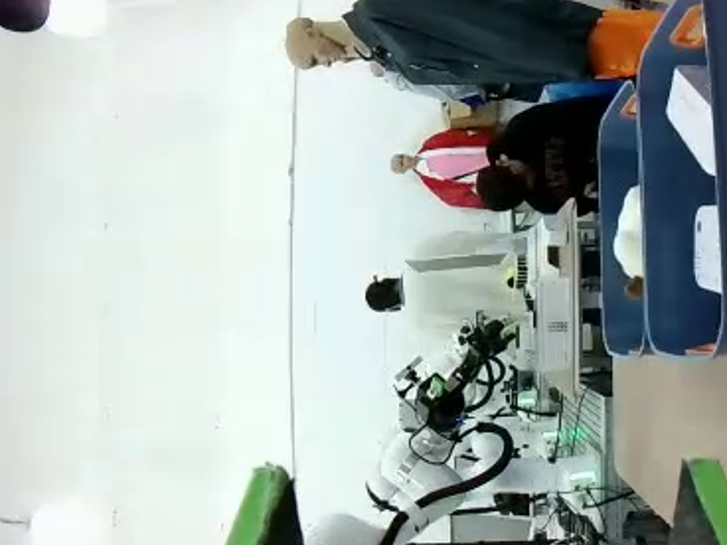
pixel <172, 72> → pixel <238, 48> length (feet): 1.8
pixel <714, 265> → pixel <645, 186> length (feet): 0.4
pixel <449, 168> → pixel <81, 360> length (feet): 10.1
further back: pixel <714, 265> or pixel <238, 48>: pixel <238, 48>
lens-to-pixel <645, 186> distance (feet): 2.0
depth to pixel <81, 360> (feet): 16.9
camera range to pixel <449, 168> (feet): 16.2
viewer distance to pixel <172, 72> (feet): 17.9
